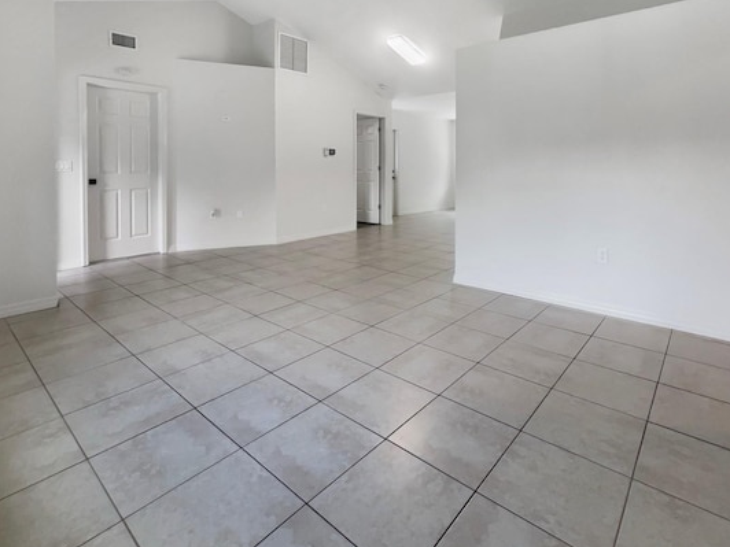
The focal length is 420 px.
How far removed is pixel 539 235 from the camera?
3523 mm

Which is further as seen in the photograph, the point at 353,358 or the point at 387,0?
the point at 387,0

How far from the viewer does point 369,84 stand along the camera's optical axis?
7184mm

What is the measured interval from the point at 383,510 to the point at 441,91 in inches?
272

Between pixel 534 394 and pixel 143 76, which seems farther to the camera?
pixel 143 76

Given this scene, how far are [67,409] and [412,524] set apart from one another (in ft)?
5.61

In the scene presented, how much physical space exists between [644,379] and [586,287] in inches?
48.5

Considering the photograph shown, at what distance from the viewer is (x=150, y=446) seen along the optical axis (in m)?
1.79

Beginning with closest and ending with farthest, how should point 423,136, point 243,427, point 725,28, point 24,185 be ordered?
point 243,427 < point 725,28 < point 24,185 < point 423,136

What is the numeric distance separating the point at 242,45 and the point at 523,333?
18.6 ft

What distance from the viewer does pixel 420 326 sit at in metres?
3.02

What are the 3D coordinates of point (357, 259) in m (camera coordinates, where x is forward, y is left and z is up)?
(5.28, 0.08, 0.18)

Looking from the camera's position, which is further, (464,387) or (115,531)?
(464,387)

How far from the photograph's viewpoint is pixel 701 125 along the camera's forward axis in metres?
2.64

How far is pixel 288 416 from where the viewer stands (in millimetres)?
1977

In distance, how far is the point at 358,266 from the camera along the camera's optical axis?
4915 mm

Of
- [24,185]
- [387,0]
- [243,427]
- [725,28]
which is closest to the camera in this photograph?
[243,427]

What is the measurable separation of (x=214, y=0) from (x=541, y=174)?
5030 mm

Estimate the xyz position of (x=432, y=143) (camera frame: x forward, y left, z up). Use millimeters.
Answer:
(10583, -1796, 3403)

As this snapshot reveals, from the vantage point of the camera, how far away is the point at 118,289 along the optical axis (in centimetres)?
405

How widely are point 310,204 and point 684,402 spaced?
564cm

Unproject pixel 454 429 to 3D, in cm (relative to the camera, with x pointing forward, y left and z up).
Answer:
(183, -40, -68)

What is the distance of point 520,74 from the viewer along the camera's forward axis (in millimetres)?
3408
